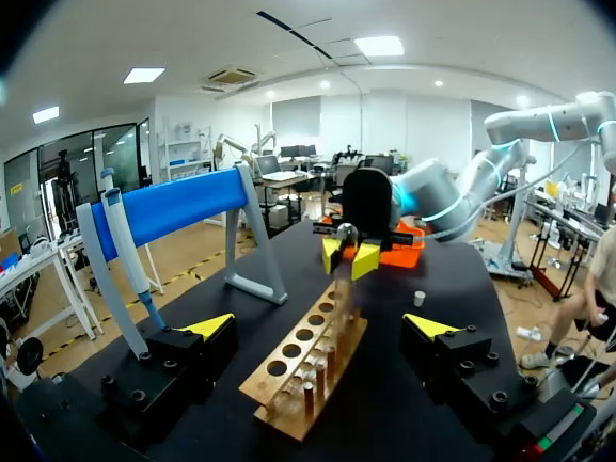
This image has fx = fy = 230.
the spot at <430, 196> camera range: 37.2 centimeters
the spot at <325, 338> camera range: 33.3 centimeters
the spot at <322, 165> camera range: 266.5 centimeters
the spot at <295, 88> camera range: 431.0 centimeters
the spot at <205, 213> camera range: 31.6 centimeters
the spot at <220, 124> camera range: 467.5 centimeters
